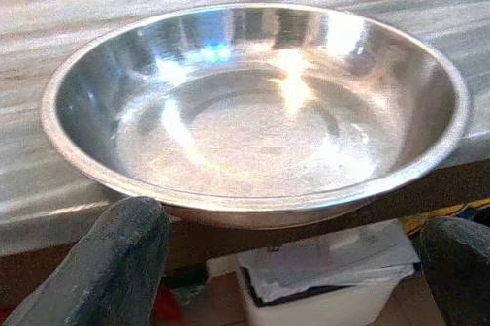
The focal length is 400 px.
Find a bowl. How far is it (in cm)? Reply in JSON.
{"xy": [257, 113], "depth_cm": 19.2}
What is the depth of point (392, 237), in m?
0.733
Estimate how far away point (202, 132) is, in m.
0.184
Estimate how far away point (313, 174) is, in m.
0.166
